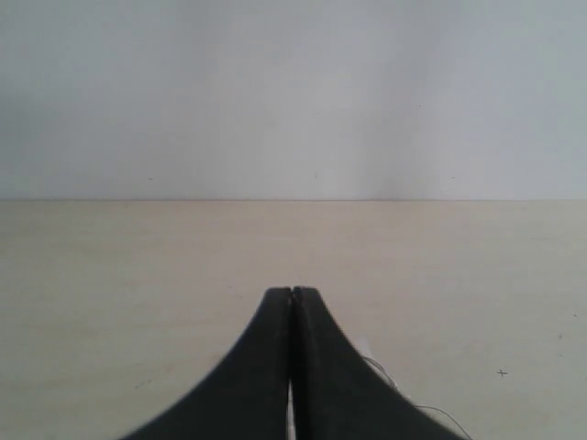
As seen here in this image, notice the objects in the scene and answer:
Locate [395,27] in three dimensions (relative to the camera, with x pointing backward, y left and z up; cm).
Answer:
(-64.9, -14.8, 24.5)

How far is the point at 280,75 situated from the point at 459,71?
0.282 meters

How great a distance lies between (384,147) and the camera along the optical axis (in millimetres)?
727

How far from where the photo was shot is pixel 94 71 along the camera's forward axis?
0.585 m

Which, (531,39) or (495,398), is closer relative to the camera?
(495,398)

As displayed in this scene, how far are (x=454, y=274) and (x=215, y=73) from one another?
40.9cm

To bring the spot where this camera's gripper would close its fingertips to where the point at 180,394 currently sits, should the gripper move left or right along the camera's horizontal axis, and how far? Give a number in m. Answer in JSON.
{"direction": "left", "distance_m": 0.090}

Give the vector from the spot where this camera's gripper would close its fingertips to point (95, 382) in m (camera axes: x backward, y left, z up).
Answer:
(-0.245, 0.158, -0.115)

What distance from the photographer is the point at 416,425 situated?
62 mm

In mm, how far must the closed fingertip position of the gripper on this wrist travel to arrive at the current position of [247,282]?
398

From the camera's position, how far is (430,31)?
2.177 ft

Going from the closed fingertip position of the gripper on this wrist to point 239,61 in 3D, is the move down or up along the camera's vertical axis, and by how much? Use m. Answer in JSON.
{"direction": "up", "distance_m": 0.220}

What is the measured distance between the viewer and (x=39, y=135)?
0.603 metres

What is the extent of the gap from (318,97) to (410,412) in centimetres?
62.7

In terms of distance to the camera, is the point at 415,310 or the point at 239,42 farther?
the point at 239,42

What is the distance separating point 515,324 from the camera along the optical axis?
48.0 centimetres

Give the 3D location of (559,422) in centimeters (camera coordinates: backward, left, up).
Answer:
(-36.6, -21.5, -17.9)

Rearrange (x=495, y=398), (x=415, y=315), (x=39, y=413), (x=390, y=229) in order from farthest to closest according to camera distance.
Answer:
(x=390, y=229) → (x=415, y=315) → (x=495, y=398) → (x=39, y=413)

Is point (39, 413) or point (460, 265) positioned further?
point (460, 265)

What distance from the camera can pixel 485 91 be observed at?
0.725m

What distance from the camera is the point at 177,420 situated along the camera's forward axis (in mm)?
62

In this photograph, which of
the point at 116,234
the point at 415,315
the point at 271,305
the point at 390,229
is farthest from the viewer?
the point at 390,229

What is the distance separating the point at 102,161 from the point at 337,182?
35.5 cm

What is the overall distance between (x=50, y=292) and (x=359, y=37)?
50.4 centimetres

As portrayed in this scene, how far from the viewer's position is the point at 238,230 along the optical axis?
626mm

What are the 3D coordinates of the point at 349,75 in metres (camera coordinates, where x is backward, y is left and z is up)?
(-0.663, -0.085, 0.181)

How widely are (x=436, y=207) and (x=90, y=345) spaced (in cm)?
56.4
